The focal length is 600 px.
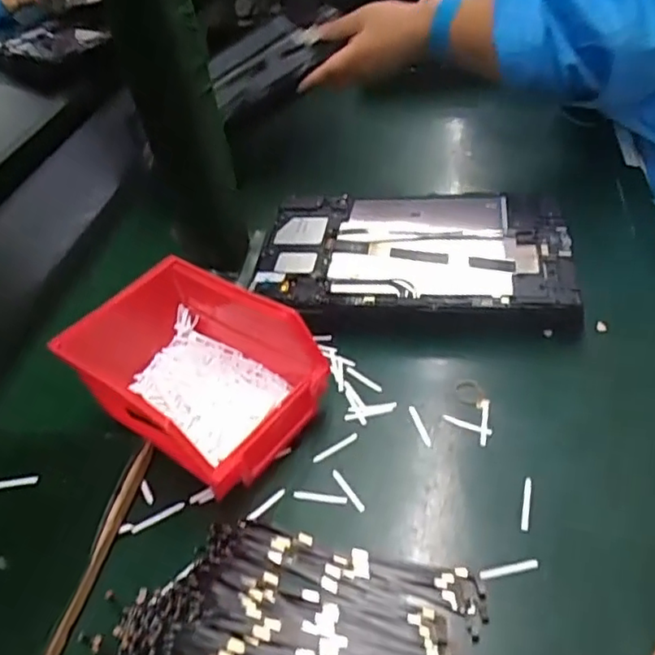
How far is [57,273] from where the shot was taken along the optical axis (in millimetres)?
1538

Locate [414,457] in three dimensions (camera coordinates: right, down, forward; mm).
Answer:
(54, 80, 370)

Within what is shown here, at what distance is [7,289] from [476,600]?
1.554m

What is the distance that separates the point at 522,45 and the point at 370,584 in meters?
0.430

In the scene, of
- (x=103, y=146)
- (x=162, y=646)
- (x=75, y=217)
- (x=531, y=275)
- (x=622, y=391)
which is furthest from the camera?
(x=75, y=217)

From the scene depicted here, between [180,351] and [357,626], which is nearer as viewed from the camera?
[357,626]

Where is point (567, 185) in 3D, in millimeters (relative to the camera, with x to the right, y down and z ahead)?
(258, -152, 650)

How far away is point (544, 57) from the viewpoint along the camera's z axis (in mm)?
503

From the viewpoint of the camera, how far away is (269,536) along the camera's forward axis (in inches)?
13.41

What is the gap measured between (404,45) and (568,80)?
0.158 m

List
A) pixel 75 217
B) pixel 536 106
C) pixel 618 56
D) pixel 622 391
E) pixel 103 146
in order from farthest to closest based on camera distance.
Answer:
1. pixel 75 217
2. pixel 103 146
3. pixel 536 106
4. pixel 618 56
5. pixel 622 391

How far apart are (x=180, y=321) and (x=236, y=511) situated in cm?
15.6

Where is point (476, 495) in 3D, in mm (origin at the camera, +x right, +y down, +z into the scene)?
(86, 97, 349)

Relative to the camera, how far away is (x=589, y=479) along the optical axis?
1.148ft

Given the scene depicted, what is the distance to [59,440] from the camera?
1.311ft

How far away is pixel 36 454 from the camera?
0.390 m

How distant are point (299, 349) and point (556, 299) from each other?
0.593 ft

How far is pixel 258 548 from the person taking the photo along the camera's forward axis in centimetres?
33.6

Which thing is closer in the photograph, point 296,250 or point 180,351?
point 180,351

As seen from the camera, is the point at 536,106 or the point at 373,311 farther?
the point at 536,106

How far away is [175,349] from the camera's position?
0.443 metres

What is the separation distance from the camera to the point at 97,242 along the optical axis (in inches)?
58.46

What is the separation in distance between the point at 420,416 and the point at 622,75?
367mm
